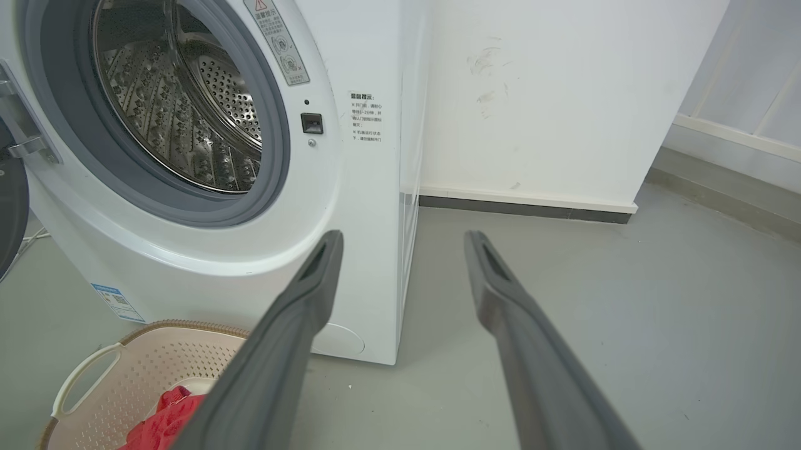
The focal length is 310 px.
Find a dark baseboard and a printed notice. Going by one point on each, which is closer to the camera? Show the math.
Dark baseboard: pixel (435, 202), depth ≈ 105.8 cm
Printed notice: pixel (365, 107), depth ≈ 30.1 cm
Depths: 30.1 < 105.8
Answer: printed notice
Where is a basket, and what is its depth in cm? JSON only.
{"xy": [173, 354], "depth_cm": 53.8}
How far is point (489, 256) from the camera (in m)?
0.097
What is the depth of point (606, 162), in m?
0.882
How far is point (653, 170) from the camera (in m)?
1.187
